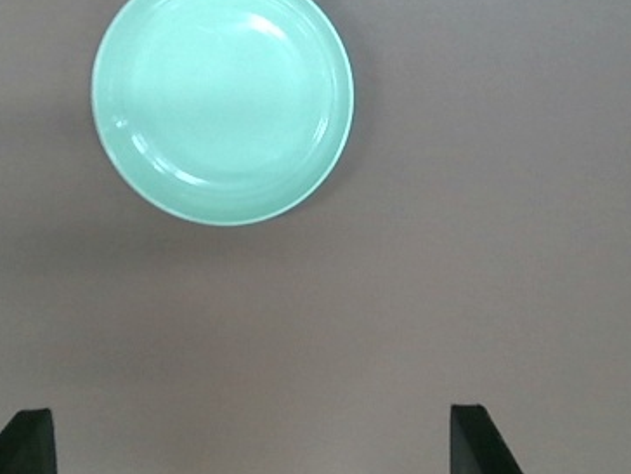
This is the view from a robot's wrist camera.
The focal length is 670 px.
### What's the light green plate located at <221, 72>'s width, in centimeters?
Approximately 19.7 centimeters.

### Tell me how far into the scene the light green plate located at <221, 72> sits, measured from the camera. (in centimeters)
Approximately 52.5 centimeters.

